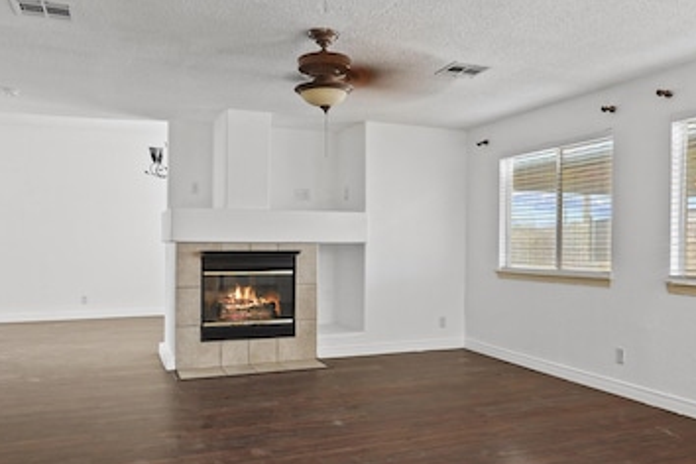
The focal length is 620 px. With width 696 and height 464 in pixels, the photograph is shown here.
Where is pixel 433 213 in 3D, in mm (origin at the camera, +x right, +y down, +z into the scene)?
(979, -206, 6983)

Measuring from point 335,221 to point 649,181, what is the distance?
3060mm

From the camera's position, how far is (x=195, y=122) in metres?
6.80

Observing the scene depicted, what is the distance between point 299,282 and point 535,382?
2.52 meters

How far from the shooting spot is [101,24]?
3.80m

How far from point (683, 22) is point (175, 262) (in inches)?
182

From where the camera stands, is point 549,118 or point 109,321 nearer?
point 549,118

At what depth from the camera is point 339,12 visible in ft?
11.6

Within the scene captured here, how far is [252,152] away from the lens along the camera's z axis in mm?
6271

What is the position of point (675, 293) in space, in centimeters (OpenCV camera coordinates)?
(240, 45, 440)

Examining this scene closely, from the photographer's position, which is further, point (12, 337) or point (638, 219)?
point (12, 337)

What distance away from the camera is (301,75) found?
4.89m

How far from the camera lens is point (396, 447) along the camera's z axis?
12.0ft

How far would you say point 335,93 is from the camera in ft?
13.6

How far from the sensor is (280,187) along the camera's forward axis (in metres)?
7.24

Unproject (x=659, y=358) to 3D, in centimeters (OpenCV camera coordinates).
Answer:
(234, 95, 450)

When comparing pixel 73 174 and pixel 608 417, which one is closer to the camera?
pixel 608 417

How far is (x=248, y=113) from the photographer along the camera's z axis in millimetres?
6215

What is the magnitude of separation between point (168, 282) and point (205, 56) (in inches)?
111

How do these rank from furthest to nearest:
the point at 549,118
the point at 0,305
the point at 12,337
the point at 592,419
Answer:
the point at 0,305
the point at 12,337
the point at 549,118
the point at 592,419

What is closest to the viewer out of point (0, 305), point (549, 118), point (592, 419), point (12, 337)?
point (592, 419)

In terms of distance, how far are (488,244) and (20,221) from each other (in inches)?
276

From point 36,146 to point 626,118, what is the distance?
27.5ft
